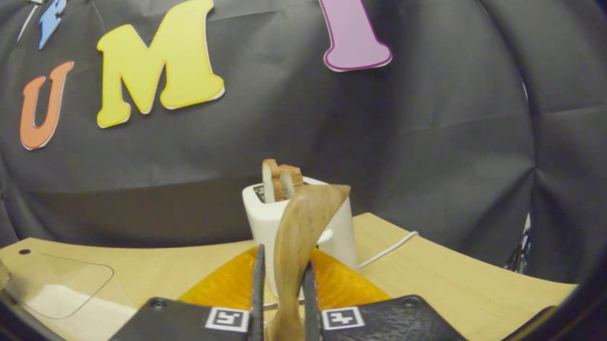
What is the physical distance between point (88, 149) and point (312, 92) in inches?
23.33

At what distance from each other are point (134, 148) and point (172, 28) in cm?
35.1

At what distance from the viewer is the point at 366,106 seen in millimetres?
506

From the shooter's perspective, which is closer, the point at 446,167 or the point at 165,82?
the point at 165,82

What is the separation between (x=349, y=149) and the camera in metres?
0.526

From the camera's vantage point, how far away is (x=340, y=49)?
1.538 feet

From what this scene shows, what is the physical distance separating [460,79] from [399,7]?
25.6cm

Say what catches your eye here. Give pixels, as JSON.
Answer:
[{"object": "spoon", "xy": [299, 255]}, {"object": "toaster", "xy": [264, 221]}]

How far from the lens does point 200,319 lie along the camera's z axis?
0.063 metres

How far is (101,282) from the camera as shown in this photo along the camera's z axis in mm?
292

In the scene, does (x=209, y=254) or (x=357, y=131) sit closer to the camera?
(x=209, y=254)

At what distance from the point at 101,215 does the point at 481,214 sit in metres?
1.002

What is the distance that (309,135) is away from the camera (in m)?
0.508

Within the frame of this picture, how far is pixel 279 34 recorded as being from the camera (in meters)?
0.459

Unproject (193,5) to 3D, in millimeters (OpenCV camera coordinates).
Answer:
(-265, -474, 435)

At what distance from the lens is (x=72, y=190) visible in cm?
44.8

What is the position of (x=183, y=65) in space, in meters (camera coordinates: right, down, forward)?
(-0.263, -0.268, 0.453)
